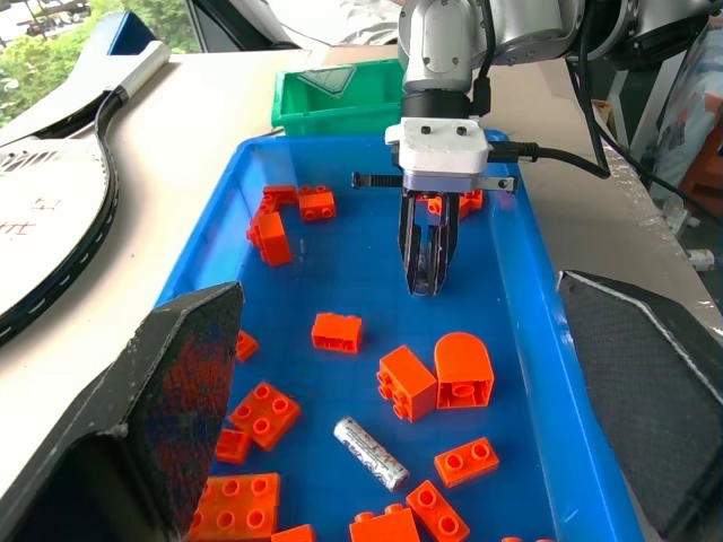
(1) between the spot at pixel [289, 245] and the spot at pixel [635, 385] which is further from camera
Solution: the spot at pixel [289, 245]
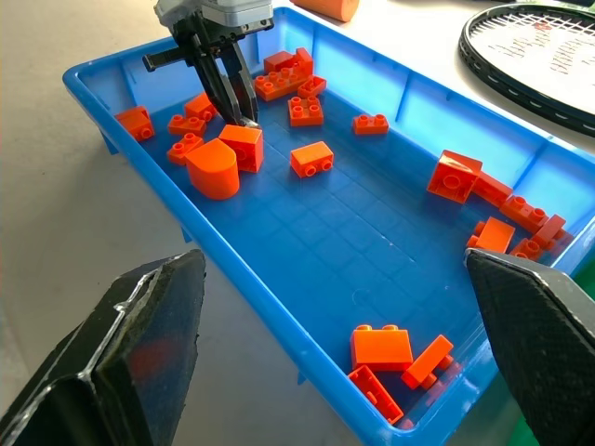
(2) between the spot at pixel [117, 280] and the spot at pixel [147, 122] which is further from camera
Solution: the spot at pixel [147, 122]
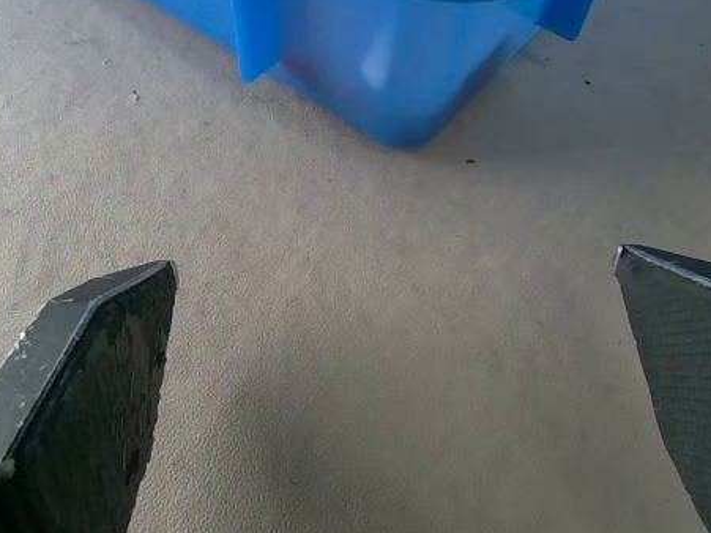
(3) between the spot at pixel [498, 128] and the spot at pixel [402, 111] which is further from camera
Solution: the spot at pixel [498, 128]
